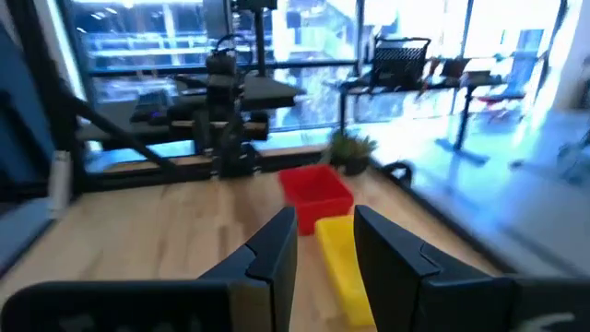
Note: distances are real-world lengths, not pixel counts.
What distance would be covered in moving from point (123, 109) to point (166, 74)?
2.23 meters

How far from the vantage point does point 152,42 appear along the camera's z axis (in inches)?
118.99

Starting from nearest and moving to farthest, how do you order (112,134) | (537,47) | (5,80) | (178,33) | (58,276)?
(58,276) < (112,134) < (5,80) < (178,33) < (537,47)

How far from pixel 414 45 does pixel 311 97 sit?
4.743 feet

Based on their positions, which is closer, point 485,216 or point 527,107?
point 485,216

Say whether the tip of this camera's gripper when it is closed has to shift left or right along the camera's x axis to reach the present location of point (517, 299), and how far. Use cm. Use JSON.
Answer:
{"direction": "right", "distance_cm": 1.7}

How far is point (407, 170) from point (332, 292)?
43.1cm

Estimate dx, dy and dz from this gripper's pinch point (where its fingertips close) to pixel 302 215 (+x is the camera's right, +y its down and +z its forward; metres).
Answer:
(-0.006, 0.066, 0.414)

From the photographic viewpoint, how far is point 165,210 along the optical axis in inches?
24.27

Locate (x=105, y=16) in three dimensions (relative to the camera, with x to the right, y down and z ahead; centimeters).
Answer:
(-189.1, -146.5, 287.0)

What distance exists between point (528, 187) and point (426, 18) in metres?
2.27

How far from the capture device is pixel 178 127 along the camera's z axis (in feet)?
1.85

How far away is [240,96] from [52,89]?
0.39m

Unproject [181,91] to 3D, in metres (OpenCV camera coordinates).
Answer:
(-0.231, -0.146, 0.578)

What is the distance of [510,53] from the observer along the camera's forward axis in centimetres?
398.0

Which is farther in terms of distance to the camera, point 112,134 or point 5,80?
point 5,80

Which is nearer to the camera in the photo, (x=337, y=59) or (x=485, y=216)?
(x=485, y=216)

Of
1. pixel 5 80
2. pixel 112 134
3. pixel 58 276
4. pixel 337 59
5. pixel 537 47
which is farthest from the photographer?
pixel 537 47

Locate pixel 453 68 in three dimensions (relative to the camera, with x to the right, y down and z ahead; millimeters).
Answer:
(1431, -921, 2780)

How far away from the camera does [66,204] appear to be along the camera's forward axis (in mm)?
640

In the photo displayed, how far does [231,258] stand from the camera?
6.6 cm

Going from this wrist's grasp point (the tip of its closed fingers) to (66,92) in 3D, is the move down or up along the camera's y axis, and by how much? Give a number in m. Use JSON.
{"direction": "up", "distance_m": 0.172}

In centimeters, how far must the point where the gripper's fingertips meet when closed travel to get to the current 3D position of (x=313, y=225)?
43.6

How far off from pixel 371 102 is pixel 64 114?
3.35 meters

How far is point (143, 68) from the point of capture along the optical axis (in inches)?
121.48

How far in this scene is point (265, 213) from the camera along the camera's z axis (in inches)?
23.83

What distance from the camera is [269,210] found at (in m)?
0.62
